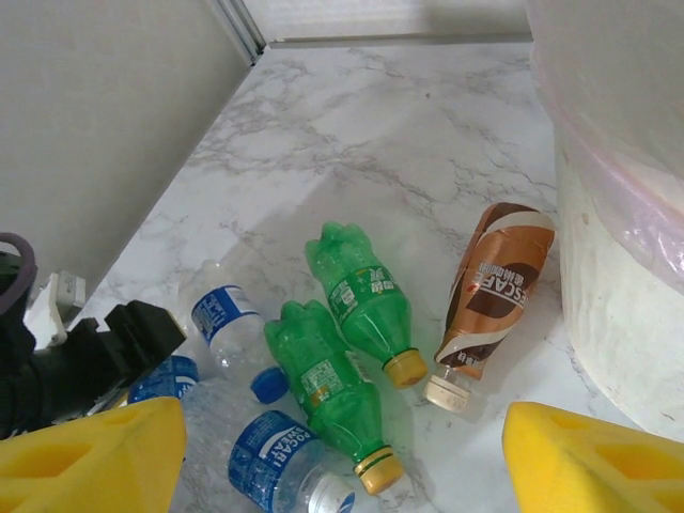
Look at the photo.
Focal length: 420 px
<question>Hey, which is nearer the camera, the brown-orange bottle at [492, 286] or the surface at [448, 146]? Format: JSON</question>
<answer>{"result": "brown-orange bottle at [492, 286]"}</answer>
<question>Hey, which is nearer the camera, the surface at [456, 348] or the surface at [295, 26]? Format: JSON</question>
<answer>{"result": "surface at [456, 348]"}</answer>
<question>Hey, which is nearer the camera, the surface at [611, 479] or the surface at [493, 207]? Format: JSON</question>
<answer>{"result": "surface at [611, 479]"}</answer>
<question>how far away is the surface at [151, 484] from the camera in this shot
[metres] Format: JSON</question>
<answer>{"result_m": 0.080}</answer>
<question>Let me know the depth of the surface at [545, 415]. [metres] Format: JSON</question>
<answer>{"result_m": 0.081}</answer>
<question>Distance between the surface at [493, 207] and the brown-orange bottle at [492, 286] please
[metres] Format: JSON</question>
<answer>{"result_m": 0.068}</answer>
